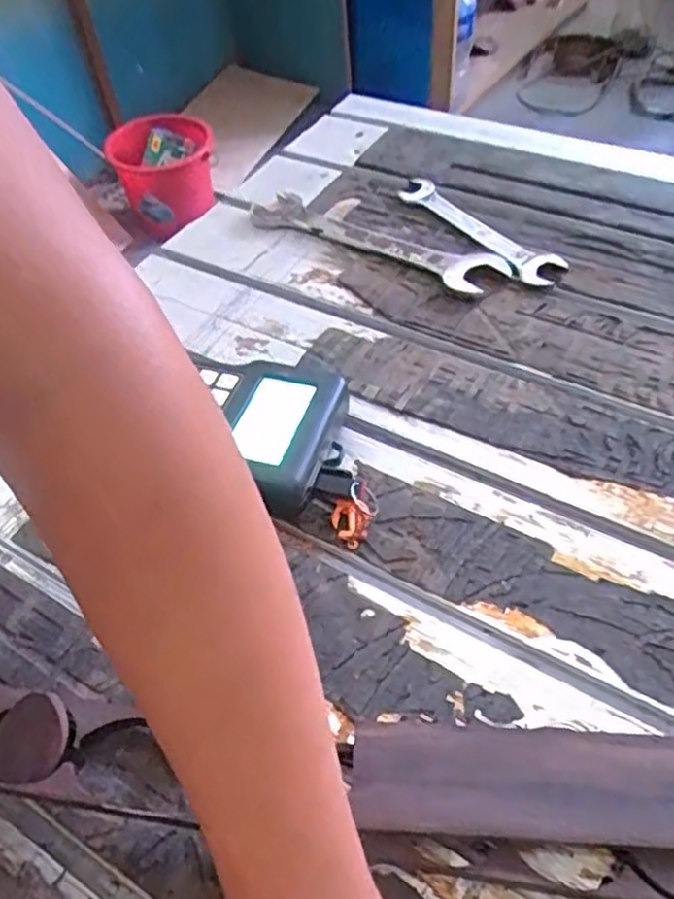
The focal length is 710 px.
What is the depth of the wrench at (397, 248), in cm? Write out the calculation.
Edge pixels: (254, 203), (508, 278)
True span across the view ~ 23.8 cm
Span in the image = sqrt((508 - 254)**2 + (278 - 203)**2) = 265 px
Depth = focal length * true span / span in the image = 710 * 23.8 / 265 = 63.8 cm
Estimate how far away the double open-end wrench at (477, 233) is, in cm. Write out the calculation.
Edge pixels: (398, 192), (553, 283)
True span across the view ~ 16.0 cm
Span in the image = sqrt((553 - 398)**2 + (283 - 192)**2) = 180 px
Depth = focal length * true span / span in the image = 710 * 16.0 / 180 = 63.1 cm
